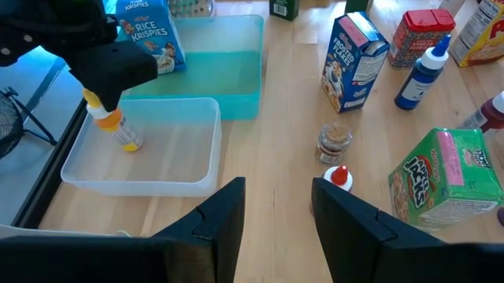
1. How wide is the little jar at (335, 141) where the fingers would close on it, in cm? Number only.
3.8
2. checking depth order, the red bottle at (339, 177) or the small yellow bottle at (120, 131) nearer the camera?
red bottle
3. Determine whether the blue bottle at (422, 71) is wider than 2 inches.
No.
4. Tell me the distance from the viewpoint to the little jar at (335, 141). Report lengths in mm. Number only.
317
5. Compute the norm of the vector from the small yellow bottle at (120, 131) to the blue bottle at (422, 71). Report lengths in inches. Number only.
16.5
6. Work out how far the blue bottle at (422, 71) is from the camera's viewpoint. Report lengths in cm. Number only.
33.9
